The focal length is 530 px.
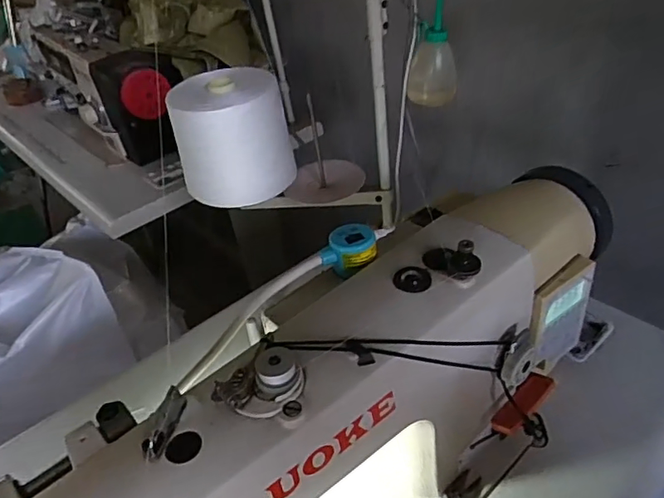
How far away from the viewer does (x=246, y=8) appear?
1.133m

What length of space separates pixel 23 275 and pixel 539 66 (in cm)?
114.3

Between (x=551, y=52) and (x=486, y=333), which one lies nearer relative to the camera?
(x=486, y=333)

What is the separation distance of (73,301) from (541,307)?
863mm

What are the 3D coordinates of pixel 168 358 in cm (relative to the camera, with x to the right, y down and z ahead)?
(-20.0, 13.5, 65.3)

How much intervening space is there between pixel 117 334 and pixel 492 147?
808mm

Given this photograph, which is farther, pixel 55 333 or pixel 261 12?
pixel 261 12

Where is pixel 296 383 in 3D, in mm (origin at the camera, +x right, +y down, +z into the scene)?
(-22, 86, 338)

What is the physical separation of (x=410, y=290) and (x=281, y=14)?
1089 millimetres

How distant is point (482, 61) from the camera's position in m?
0.927

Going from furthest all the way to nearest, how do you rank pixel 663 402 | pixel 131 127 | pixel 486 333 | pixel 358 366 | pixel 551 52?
pixel 131 127 > pixel 551 52 > pixel 663 402 > pixel 486 333 > pixel 358 366

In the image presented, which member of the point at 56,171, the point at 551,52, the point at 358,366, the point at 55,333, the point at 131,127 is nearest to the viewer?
the point at 358,366

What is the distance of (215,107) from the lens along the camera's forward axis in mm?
703

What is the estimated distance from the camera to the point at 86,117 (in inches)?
46.47

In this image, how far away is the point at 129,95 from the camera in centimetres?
104.8

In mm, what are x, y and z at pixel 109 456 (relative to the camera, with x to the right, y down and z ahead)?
(-129, 121, 310)

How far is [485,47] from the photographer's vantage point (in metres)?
0.913

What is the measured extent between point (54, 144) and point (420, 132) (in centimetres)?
88.5

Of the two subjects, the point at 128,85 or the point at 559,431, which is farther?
the point at 128,85

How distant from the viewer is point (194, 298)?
1826mm

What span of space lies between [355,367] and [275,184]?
48.6 cm

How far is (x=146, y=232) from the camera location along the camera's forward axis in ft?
6.787

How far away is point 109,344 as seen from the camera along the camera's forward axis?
1029 mm
